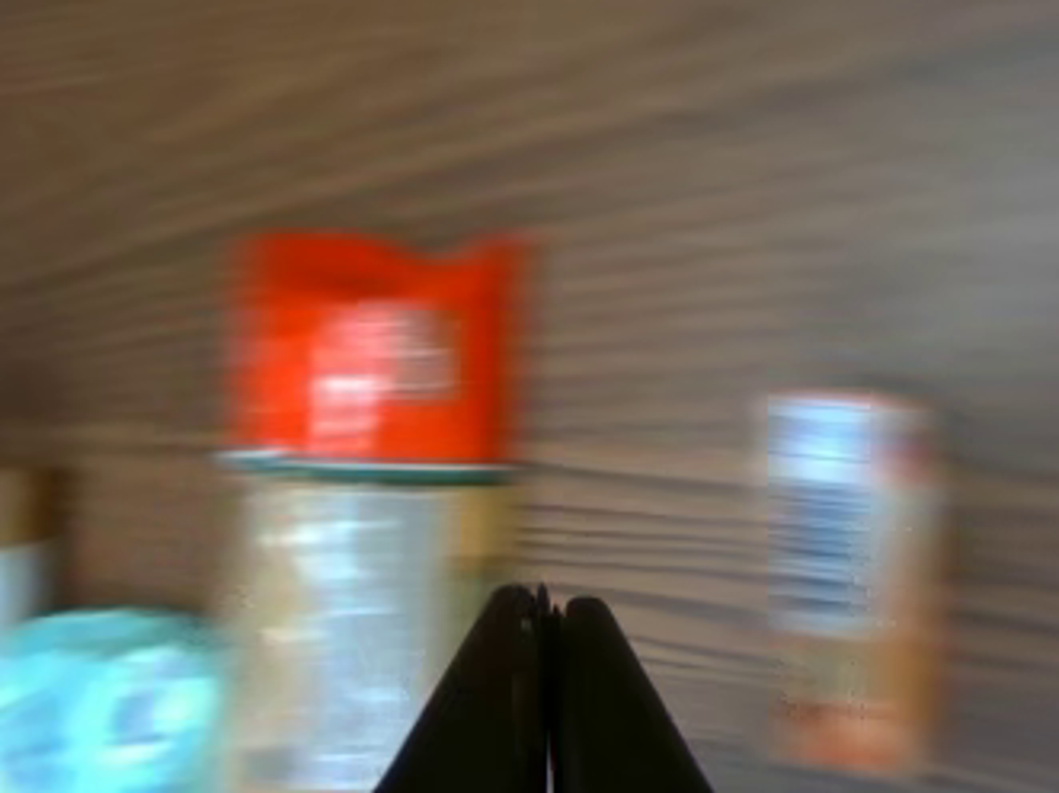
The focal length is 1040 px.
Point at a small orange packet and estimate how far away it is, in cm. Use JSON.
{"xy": [375, 350], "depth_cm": 26.6}
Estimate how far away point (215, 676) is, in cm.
29.5
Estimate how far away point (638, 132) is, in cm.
28.6
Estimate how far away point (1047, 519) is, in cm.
23.6
